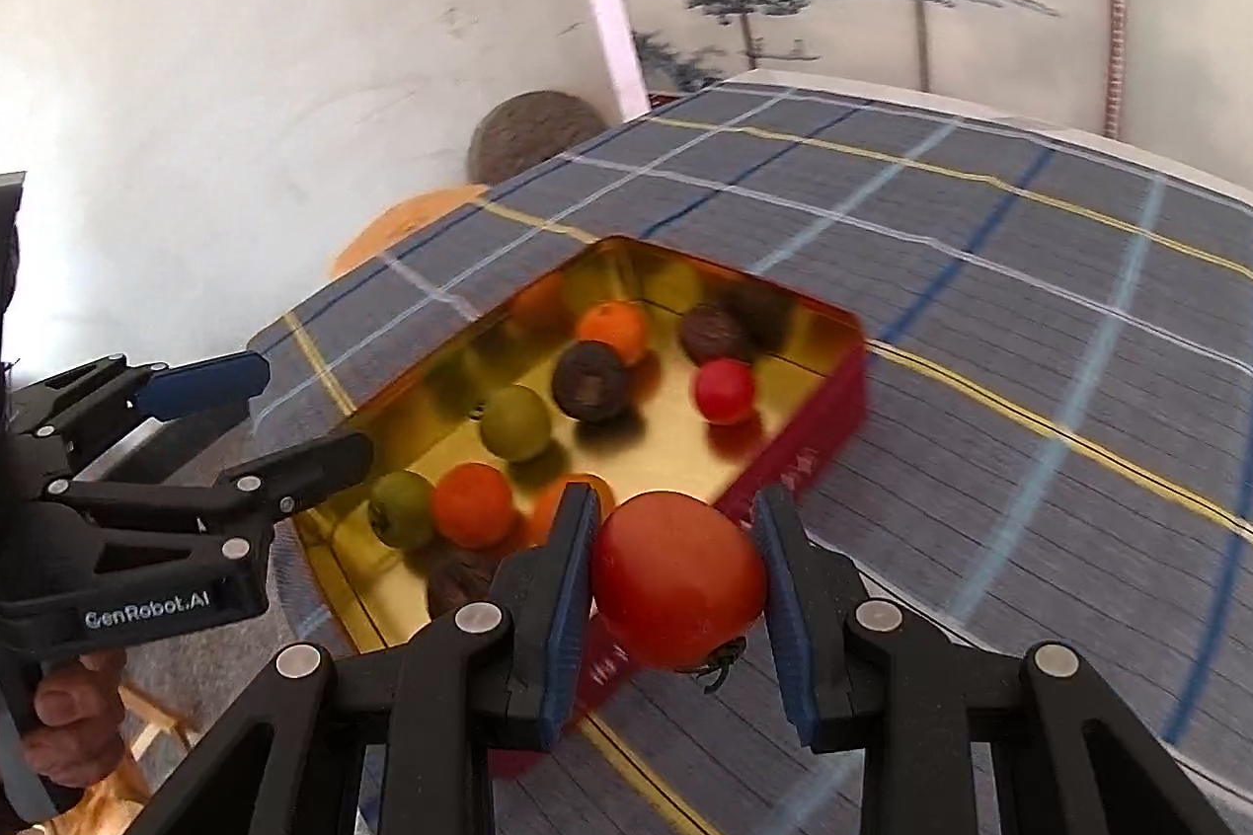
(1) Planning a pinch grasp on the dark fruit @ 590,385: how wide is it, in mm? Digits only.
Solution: 38
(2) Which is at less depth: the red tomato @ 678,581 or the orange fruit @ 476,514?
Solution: red tomato
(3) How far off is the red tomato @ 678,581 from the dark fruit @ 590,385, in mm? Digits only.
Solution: 203
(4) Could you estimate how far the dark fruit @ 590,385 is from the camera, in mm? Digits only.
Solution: 289
